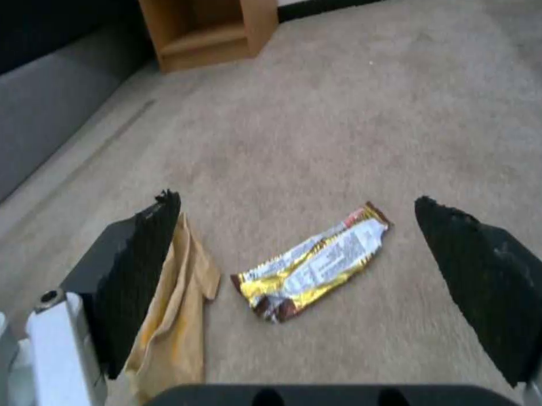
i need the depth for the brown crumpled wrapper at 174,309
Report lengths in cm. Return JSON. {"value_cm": 30.9}
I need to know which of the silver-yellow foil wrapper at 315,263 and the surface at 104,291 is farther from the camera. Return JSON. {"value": "silver-yellow foil wrapper at 315,263"}
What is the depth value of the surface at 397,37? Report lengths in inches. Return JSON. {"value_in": 31.2}
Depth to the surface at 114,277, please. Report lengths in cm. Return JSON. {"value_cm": 8.0}
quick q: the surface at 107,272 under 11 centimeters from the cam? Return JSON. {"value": true}
